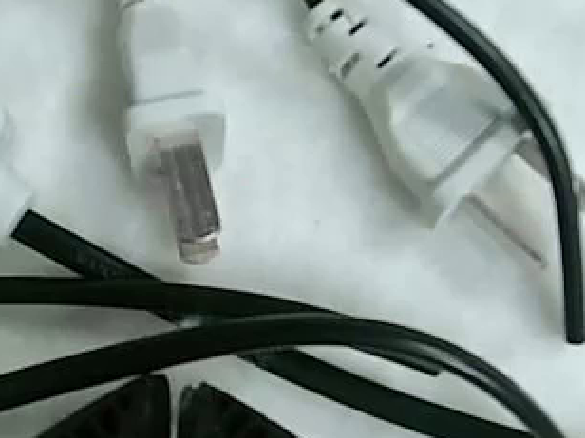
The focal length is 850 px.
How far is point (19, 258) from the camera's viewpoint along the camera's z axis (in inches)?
5.20

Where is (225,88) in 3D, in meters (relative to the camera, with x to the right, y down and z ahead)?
(-0.011, -0.021, 0.139)

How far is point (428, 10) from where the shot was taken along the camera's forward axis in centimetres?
12.5

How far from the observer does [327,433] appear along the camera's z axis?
131mm

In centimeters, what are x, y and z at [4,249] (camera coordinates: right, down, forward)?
(-4.5, 0.5, 13.3)

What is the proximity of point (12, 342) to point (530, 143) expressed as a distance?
0.085 metres

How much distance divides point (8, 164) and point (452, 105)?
6.8 centimetres

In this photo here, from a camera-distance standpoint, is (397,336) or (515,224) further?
(515,224)

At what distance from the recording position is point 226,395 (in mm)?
124

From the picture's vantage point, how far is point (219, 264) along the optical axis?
0.134 metres

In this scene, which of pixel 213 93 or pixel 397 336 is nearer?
pixel 397 336

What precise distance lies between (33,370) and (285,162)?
0.051 meters

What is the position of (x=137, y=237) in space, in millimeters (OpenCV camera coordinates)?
(-24, 3, 134)

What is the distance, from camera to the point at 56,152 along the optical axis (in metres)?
0.135

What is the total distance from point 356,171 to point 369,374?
1.27 inches

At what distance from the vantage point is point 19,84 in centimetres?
13.7

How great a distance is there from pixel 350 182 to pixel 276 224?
0.044 feet

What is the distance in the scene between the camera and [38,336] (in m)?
0.130

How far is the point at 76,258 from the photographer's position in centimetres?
12.8

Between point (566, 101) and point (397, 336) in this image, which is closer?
point (397, 336)
